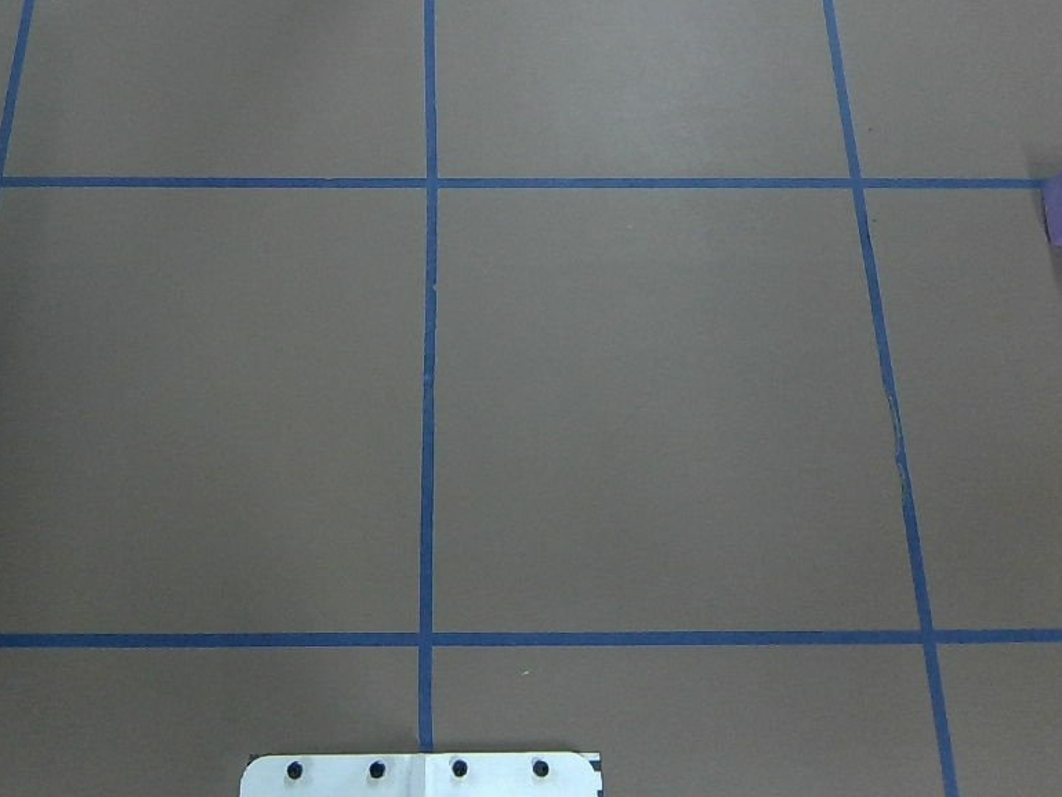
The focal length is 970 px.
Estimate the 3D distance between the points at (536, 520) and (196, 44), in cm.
55.9
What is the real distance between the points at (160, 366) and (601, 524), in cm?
39.6
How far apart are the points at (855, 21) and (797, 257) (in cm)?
27.4
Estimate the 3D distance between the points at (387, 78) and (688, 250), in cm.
33.1
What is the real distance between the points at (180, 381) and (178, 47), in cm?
34.0
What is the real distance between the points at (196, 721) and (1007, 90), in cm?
92.6
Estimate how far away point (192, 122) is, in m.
0.92
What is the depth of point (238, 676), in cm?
74.8
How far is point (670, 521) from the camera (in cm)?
79.4
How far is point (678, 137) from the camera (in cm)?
92.4
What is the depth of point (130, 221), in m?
0.89
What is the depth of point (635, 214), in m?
0.89
